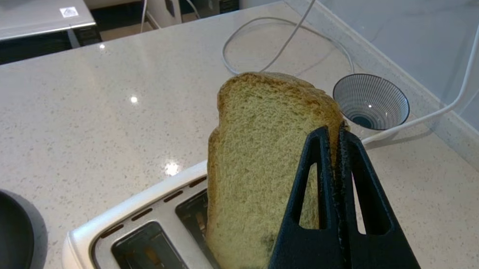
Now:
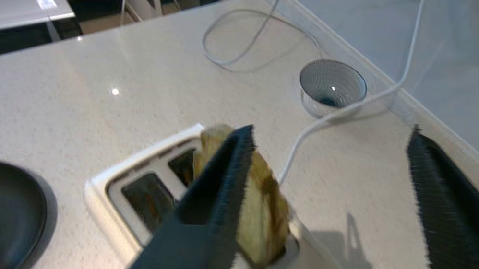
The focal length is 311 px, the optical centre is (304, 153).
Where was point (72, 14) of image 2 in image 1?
[93, 22]
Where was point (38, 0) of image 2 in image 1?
[61, 9]
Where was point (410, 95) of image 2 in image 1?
[458, 115]
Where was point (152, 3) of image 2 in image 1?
[172, 12]
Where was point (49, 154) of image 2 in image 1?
[45, 177]
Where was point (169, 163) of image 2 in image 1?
[176, 209]
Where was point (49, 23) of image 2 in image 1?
[70, 31]
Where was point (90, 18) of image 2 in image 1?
[111, 27]
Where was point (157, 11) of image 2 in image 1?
[176, 19]
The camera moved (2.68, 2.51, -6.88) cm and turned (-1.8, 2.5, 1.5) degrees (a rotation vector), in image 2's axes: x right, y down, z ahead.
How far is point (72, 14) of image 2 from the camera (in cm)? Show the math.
In image 1: (93, 22)
Lens distortion: small
Without the rotation = (93, 22) rotated by (1.8, -2.5, -1.5) degrees = (66, 12)
Disparity in x = 66 - 72 = -6 px, too small to triangulate
Depth by eye ≈ 141.0 cm
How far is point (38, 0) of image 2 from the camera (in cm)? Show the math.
In image 1: (61, 9)
Lens distortion: small
Without the rotation = (61, 9) rotated by (1.8, -2.5, -1.5) degrees = (30, -2)
Disparity in x = 30 - 38 = -8 px, too small to triangulate
Depth by eye ≈ 142.1 cm
